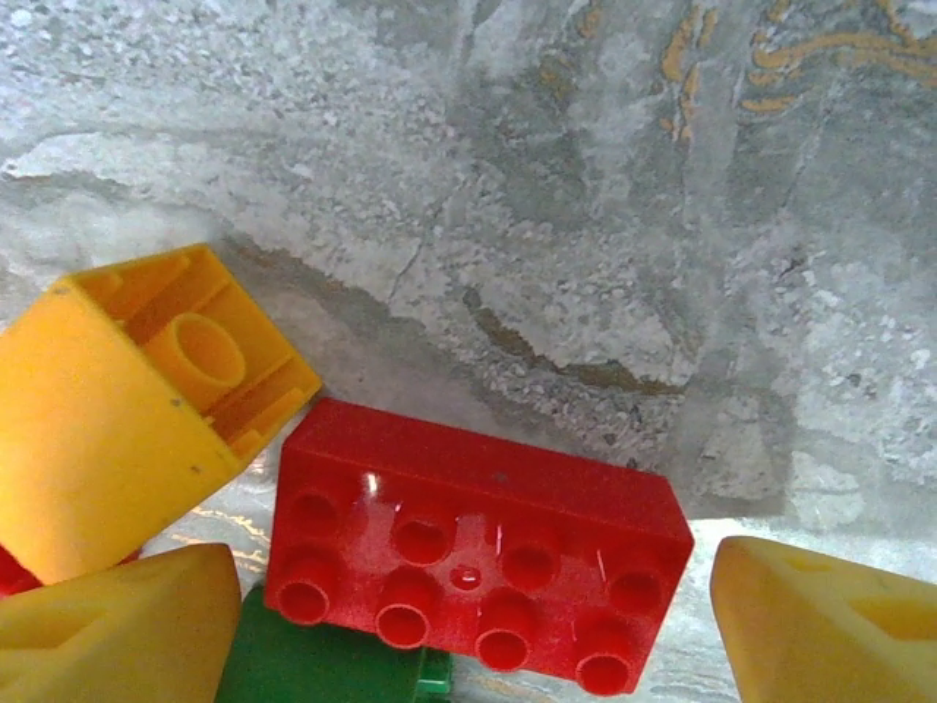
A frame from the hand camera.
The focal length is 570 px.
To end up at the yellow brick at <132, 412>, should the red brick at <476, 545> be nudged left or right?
Left.

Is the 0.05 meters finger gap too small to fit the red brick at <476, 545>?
No.

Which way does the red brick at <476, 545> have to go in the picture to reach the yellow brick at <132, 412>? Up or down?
Up.

